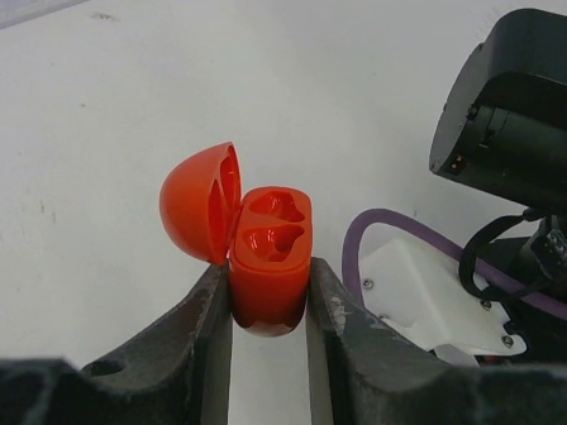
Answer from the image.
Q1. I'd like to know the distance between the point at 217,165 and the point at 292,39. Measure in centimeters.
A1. 41.4

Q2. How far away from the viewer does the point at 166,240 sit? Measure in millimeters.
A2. 390

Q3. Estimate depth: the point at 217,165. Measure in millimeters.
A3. 125

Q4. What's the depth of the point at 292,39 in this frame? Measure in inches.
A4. 19.8

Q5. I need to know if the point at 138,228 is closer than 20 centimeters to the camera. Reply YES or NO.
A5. NO.

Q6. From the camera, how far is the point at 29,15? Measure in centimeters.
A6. 51.6

